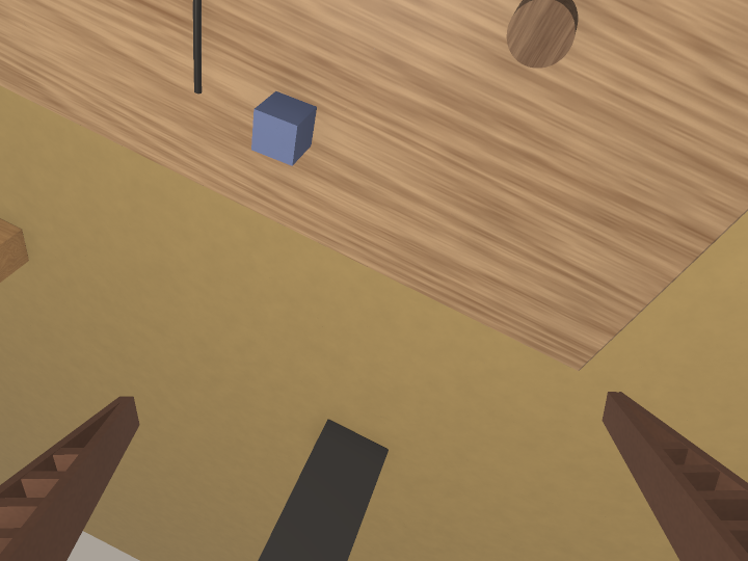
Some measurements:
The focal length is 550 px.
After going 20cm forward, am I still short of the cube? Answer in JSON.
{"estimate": true}

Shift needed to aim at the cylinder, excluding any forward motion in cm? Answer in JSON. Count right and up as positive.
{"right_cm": 9.3, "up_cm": 7.4}

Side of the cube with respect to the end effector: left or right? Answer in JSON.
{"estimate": "left"}

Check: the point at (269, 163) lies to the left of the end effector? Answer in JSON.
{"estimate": true}

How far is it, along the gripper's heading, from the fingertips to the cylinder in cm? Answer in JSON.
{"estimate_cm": 23.2}

